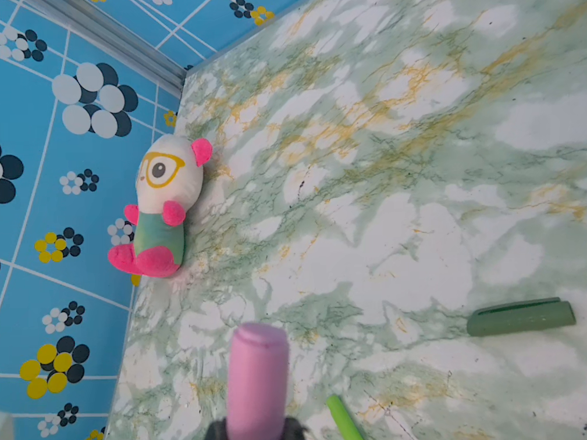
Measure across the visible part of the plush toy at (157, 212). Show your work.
True size: about 18.6 cm
Edge pixels: (140, 274), (179, 136)
Size in pixels = sqrt((179 - 140)^2 + (274 - 136)^2) = 143 px
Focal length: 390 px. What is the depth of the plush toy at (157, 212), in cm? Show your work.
Distance = focal length * true size / size in pixels = 390 * 18.6 / 143 = 50.7 cm
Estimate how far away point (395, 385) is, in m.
0.294
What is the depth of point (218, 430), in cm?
8.4
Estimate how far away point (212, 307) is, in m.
0.477
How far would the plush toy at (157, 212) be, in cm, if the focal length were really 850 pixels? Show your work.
Distance = focal length * true size / size in pixels = 850 * 18.6 / 143 = 110.6 cm
